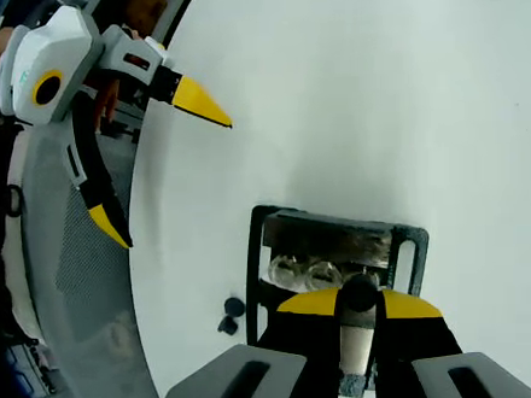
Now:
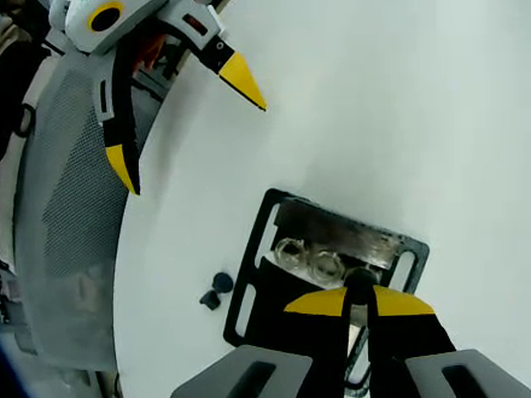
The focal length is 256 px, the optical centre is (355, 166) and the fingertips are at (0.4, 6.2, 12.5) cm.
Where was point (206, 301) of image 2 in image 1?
[224, 327]
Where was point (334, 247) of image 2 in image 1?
[328, 256]
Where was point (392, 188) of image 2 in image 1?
[379, 179]
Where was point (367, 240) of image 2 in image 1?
[359, 242]
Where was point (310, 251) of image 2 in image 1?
[305, 264]
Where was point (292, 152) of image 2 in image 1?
[271, 163]
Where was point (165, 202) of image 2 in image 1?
[163, 245]
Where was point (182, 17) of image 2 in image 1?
[123, 58]
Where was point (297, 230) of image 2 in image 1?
[288, 247]
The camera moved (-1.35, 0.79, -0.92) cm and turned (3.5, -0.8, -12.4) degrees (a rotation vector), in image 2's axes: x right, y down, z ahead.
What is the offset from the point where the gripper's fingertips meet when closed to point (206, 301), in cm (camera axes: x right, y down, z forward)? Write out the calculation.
Match in image 1: (224, 327)
Lens distortion: too large to triangulate
Depth ~ 17.2 cm
Right of the camera ~ -12.9 cm
Down from the camera ~ 11.6 cm
Offset = (right, down, depth) - fingertips = (-12.9, 11.6, 17.2) - (0.4, 6.2, 12.5) = (-13.3, 5.4, 4.7) cm
Is that point where the fingertips would close? no
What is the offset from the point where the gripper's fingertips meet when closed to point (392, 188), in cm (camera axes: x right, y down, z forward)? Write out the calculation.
Match in image 1: (379, 179)
Lens distortion: too large to triangulate
Depth ~ 20.0 cm
Right of the camera = (x - centre x) * depth / focal length = (392 - 355) * 20.0 / 256 = 2.9 cm
Down from the camera = (y - centre y) * depth / focal length = (188 - 166) * 20.0 / 256 = 1.7 cm
Offset = (right, down, depth) - fingertips = (2.9, 1.7, 20.0) - (0.4, 6.2, 12.5) = (2.5, -4.5, 7.5) cm
Is that point where the fingertips would close? no
